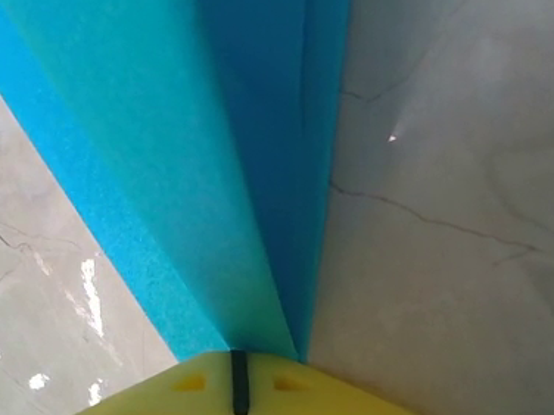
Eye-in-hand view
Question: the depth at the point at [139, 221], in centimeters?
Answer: 9.1 cm.

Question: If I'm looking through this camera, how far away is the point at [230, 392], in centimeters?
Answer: 7.7 cm.

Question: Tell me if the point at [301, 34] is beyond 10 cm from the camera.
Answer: No.

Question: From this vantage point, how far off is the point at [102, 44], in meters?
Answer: 0.077 m.

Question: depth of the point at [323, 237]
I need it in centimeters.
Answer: 7.4 cm.

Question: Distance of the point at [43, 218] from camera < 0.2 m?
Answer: Yes.

